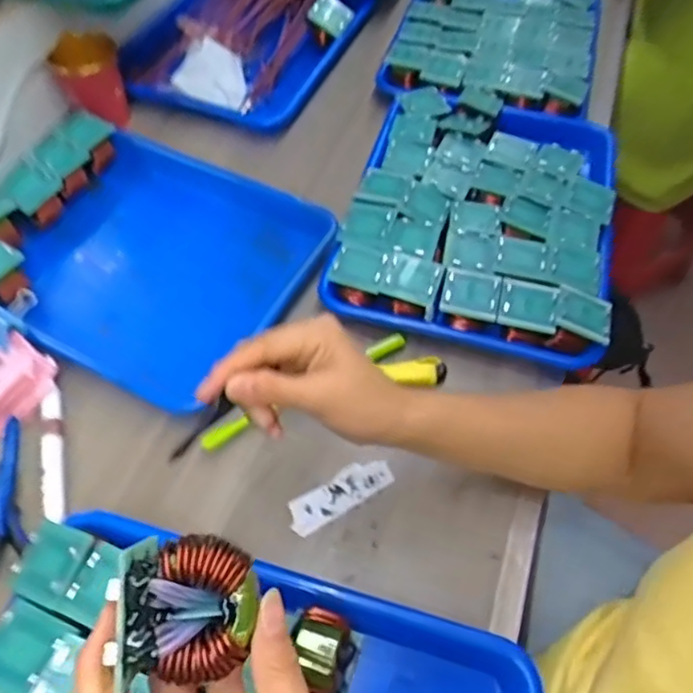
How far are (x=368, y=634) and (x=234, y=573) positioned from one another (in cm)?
20.9

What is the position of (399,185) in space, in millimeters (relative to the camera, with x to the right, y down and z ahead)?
(51, -154, 557)

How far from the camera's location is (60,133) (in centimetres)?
60.2

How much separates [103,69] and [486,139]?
1.386ft

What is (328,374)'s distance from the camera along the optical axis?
0.315 meters

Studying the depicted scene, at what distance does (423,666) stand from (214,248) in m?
0.421

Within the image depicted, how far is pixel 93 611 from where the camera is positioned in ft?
1.145

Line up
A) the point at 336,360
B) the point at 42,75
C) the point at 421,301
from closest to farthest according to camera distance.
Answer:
the point at 336,360 → the point at 421,301 → the point at 42,75

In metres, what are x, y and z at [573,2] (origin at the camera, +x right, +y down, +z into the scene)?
(0.298, -0.451, 0.762)

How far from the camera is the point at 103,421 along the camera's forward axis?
0.479m

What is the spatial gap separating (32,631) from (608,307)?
472 millimetres

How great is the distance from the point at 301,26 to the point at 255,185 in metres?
0.336

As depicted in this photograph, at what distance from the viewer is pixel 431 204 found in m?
0.548

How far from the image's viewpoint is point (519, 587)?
40.7 cm

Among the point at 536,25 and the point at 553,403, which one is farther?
the point at 536,25

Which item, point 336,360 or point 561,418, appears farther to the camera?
point 561,418

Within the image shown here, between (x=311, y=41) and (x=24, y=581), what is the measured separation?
74.6 centimetres

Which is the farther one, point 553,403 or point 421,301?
point 421,301

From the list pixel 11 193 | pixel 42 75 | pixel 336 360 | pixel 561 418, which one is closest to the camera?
pixel 336 360

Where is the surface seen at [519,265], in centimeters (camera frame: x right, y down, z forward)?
(15.1, -7.0, 50.7)

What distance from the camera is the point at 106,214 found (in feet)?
1.984

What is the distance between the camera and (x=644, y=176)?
1.117 metres

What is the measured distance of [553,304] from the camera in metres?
0.478
